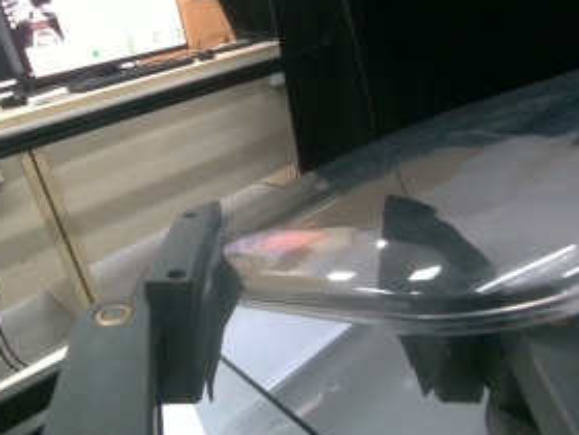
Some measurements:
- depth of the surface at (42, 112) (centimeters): 113
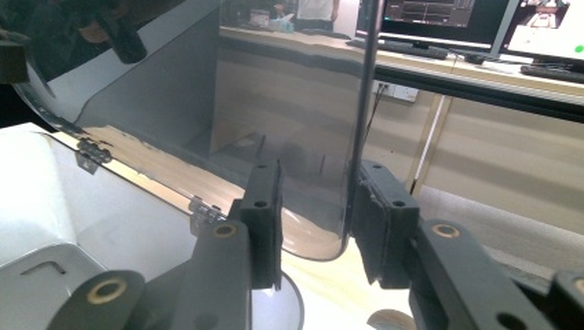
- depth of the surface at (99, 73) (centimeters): 17
